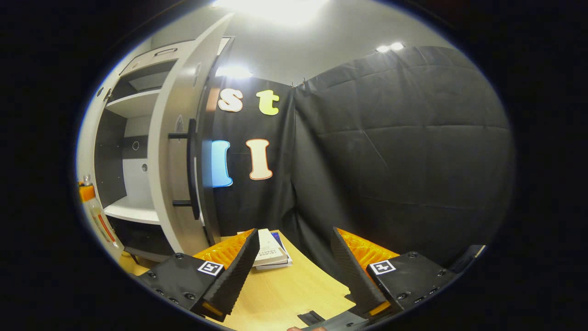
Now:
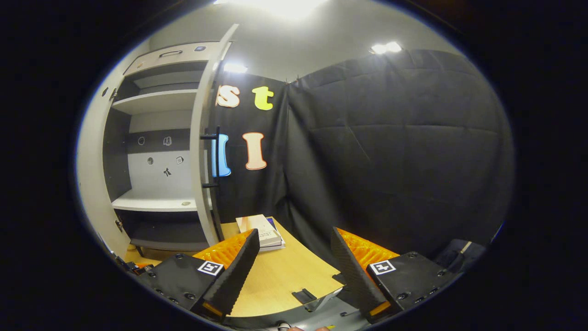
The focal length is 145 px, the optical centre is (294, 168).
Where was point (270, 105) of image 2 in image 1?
[275, 110]
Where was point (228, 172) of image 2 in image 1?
[229, 182]
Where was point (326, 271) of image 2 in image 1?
[337, 290]
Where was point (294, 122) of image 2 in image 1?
[301, 128]
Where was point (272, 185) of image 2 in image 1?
[278, 196]
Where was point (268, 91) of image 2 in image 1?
[274, 95]
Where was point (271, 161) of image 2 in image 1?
[277, 170]
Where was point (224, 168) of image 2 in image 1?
[225, 178]
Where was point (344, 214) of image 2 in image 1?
[357, 225]
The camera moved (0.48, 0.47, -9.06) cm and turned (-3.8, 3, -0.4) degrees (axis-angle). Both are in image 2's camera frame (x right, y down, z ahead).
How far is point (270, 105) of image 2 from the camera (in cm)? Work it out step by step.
In image 1: (275, 110)
Lens distortion: too large to triangulate
Depth ≈ 114.9 cm
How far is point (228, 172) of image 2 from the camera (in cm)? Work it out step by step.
In image 1: (229, 182)
Lens distortion: small
Corrected for the turn = (229, 182) rotated by (3.8, -3, 0.4) degrees = (220, 172)
Disparity in x = 220 − 228 = -8 px, too small to triangulate
Depth ≈ 89.4 cm
